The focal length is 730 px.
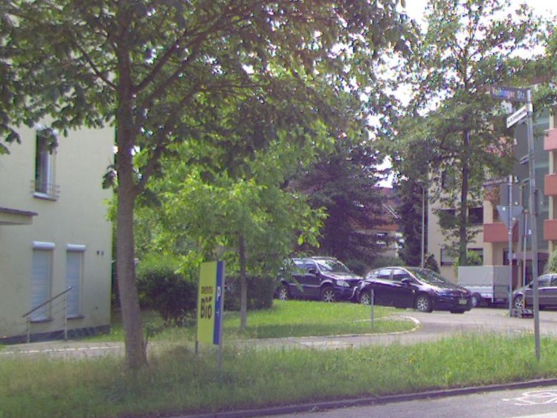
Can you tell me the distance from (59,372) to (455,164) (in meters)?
34.3

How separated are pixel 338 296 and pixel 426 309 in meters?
5.11

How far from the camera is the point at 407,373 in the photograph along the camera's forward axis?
360 inches

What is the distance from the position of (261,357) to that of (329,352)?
1.15m

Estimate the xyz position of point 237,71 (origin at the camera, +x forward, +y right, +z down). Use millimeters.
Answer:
(9801, -499, -1704)

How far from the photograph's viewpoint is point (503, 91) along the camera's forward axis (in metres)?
10.7

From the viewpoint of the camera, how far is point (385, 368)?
9.19 meters

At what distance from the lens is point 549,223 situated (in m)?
43.0

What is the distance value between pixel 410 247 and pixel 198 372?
169 ft

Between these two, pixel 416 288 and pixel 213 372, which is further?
pixel 416 288

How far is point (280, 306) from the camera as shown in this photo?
73.8 ft

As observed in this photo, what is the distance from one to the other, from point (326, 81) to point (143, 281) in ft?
39.5

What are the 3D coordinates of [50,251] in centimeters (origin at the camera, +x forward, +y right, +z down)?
(2166, -629, 119)

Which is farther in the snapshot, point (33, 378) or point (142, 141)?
point (142, 141)

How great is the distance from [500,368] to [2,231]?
46.8ft

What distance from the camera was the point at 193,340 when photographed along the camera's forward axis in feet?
33.9

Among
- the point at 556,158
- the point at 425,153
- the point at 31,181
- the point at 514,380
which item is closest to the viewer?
the point at 514,380

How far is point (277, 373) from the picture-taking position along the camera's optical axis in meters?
8.99

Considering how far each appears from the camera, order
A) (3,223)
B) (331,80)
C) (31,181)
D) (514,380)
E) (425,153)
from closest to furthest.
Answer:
(514,380) → (331,80) → (3,223) → (31,181) → (425,153)

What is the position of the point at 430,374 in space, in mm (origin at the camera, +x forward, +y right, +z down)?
(9172, 1958, 2049)

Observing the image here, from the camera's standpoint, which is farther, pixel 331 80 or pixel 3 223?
pixel 3 223

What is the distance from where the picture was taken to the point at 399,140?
3395 centimetres

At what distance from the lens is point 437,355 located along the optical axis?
32.7 feet
